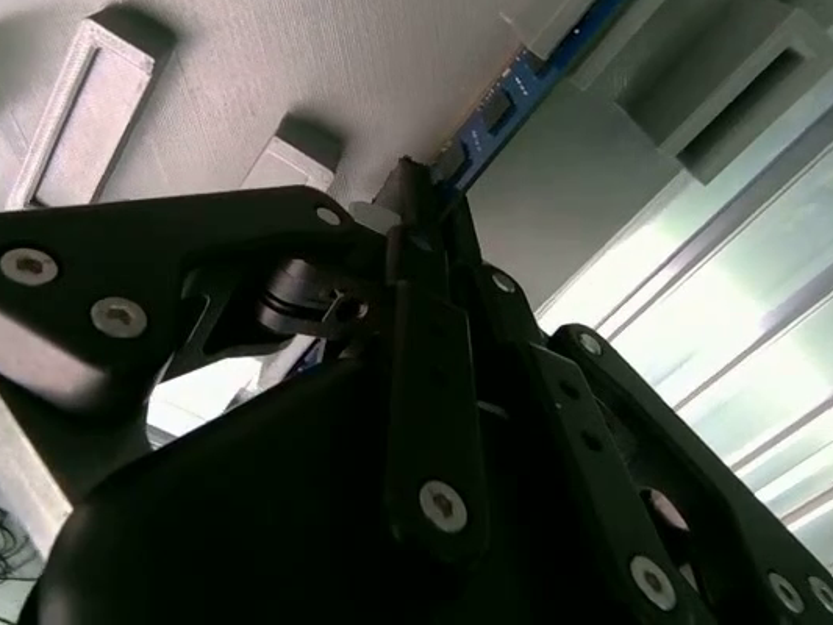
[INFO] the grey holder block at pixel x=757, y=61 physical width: 1in
